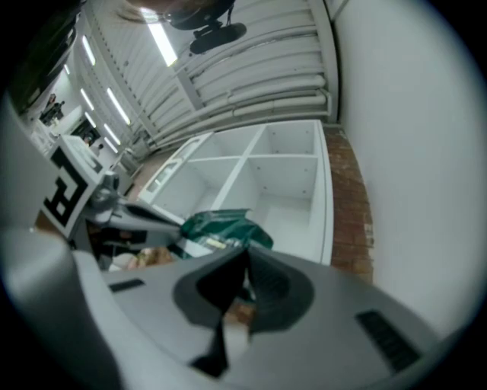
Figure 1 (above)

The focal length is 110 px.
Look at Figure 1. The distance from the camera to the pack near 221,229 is 153 millimeters.
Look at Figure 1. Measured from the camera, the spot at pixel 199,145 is 699 millimeters away.
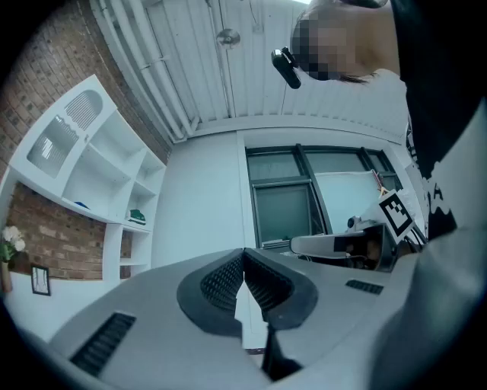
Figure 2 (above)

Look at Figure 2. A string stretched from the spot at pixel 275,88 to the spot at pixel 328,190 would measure 1641 millimeters.
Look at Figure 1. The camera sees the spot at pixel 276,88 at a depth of 815 millimeters.
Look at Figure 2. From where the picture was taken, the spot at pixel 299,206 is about 1489 millimeters away.
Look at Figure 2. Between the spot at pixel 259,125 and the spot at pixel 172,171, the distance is 1401 millimeters.
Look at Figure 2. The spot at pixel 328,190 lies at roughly 1473 millimeters from the camera.
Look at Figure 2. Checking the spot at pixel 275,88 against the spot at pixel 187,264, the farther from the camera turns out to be the spot at pixel 275,88.
